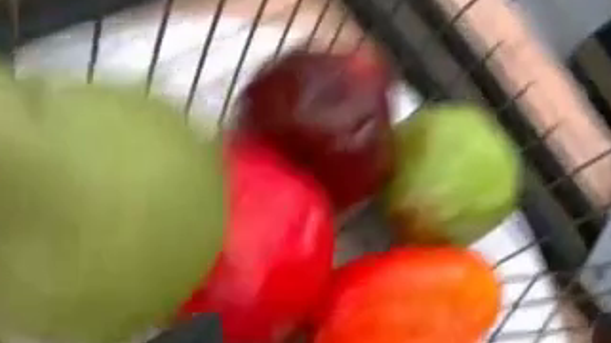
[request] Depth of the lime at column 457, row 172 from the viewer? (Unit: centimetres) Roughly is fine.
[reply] 28cm.
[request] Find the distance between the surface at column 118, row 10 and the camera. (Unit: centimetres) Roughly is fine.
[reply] 31cm.
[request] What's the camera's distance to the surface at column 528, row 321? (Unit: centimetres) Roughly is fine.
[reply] 36cm.
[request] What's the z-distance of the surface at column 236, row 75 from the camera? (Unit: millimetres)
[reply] 335mm.
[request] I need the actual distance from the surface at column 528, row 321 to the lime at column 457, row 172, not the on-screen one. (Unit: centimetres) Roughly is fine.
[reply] 13cm.
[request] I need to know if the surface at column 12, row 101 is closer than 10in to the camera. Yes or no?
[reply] Yes.
